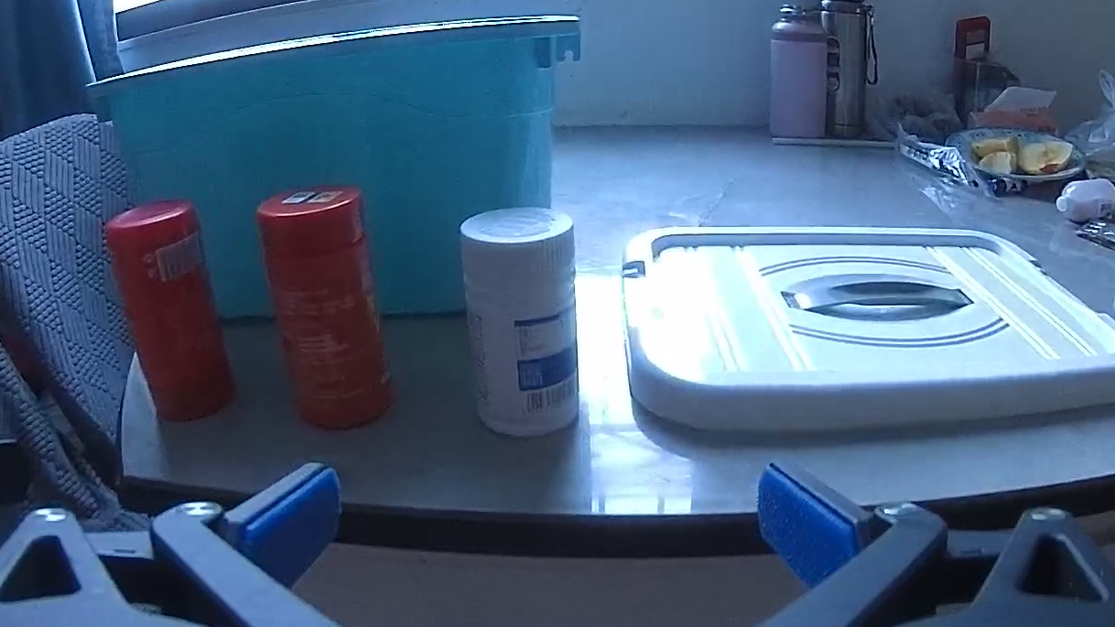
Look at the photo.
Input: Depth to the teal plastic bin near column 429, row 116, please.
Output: Roughly 35.4 cm.
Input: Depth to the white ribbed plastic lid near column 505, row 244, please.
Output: Roughly 26.8 cm.
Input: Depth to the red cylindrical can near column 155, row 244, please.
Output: Roughly 28.3 cm.
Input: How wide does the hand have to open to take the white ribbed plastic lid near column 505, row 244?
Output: Roughly 4.5 cm.
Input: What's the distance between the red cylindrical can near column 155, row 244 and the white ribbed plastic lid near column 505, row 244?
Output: Roughly 17.1 cm.
